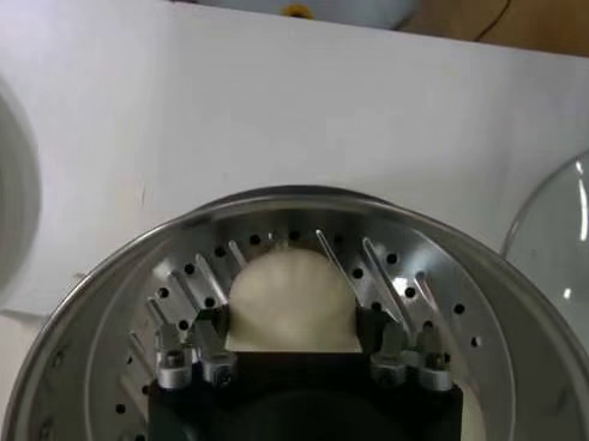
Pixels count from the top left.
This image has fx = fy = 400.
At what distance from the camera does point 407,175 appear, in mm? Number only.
396

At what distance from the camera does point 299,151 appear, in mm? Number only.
392

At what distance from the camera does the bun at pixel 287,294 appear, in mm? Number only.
229

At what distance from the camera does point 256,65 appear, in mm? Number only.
383

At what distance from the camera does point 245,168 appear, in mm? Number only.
391

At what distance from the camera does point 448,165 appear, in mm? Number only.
399

